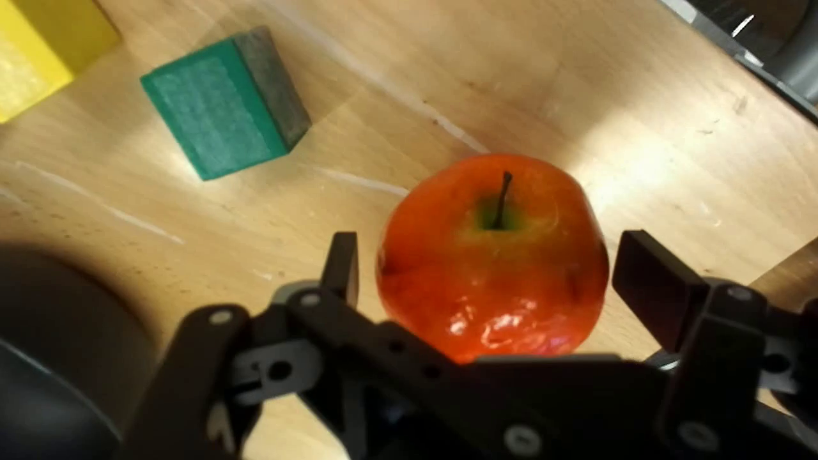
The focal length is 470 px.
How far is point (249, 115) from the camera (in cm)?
15.9
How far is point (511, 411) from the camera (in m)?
0.07
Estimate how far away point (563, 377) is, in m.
0.09
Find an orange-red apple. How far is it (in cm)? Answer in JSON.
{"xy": [493, 269], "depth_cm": 13.2}
